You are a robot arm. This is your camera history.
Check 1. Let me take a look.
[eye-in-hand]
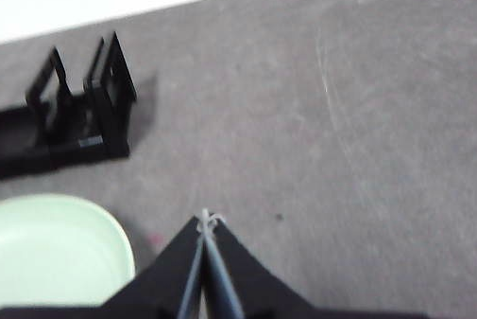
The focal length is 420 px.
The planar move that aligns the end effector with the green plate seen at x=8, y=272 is 0.143 m to the left and 0.124 m down.
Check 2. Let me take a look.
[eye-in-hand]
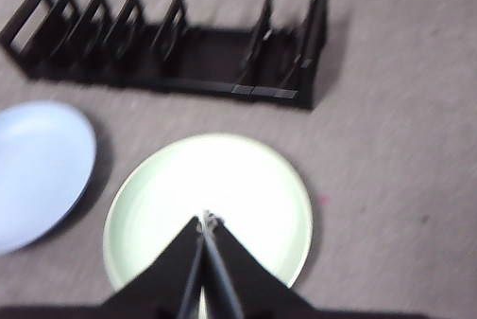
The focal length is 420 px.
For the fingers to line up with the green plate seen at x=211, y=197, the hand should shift 0.003 m to the right.
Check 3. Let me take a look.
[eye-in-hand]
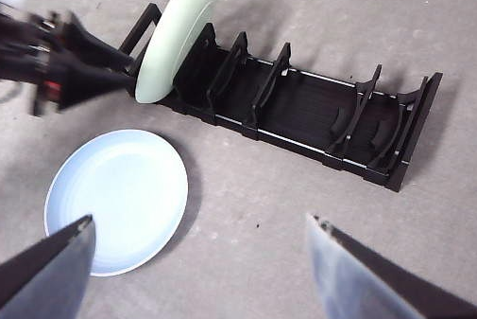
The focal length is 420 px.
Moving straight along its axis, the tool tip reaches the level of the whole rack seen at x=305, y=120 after 0.417 m.
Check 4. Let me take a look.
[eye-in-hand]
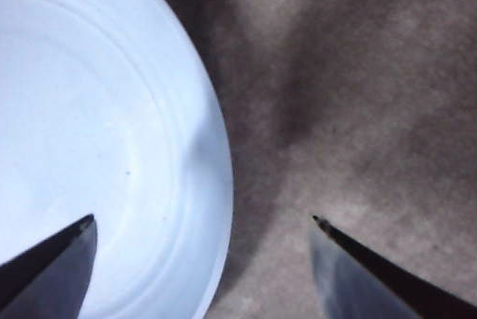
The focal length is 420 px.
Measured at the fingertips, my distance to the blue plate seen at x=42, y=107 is 0.090 m.
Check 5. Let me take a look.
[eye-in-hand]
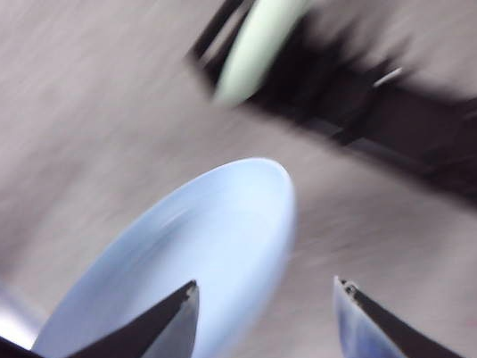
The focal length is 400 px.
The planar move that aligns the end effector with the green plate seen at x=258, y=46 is 0.013 m to the left and 0.082 m up.
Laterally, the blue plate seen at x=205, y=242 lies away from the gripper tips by 0.062 m to the left.
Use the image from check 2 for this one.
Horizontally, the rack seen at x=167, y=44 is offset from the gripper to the left.
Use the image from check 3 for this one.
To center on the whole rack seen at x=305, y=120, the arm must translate right.
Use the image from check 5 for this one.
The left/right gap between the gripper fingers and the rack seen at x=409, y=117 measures 0.164 m to the right.
